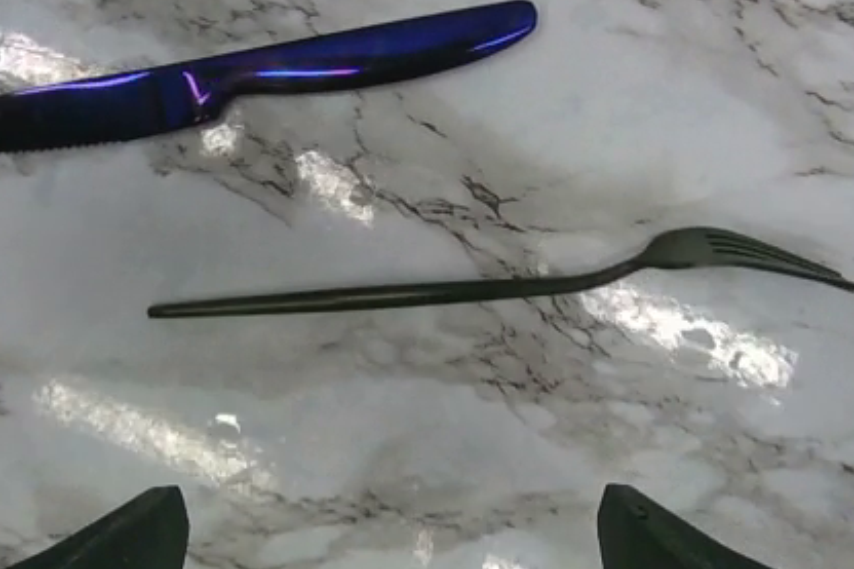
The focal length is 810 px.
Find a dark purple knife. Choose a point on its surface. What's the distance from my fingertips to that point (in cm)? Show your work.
Where the fingertips would meet: pixel (389, 505), depth ≈ 14.9 cm
Dark purple knife: pixel (181, 95), depth ≈ 24.9 cm
Forward = object depth - fingertip depth = 24.9 - 14.9 = 10.0 cm
Right of the fingertips ≈ -6.9 cm
Down from the fingertips ≈ -11.4 cm
Straight-line distance = sqrt(forward^2 + right^2 + down^2) = sqrt(10.0^2 + (-6.9)^2 + (-11.4)^2) = 16.7 cm
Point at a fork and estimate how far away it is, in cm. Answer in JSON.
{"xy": [692, 245], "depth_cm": 24.6}
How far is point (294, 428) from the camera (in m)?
0.27
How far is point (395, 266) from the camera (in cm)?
25.6
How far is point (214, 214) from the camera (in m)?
0.26
